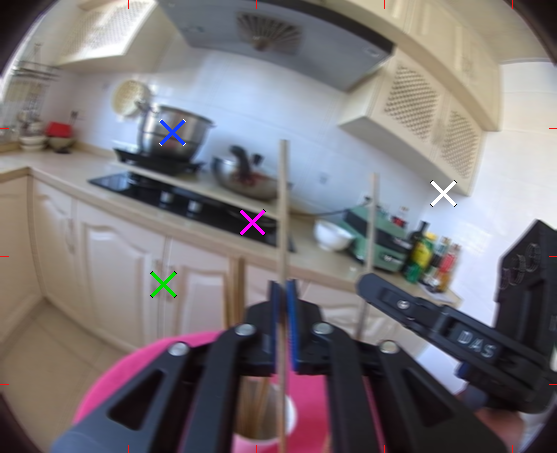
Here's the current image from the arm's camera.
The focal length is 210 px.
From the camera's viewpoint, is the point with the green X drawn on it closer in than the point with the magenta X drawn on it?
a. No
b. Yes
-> b. Yes
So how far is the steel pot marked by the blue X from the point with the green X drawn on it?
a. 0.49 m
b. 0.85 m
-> a. 0.49 m
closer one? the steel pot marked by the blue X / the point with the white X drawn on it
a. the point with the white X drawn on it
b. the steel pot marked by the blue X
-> b. the steel pot marked by the blue X
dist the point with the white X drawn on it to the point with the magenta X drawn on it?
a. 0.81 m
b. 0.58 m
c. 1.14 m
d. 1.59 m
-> c. 1.14 m
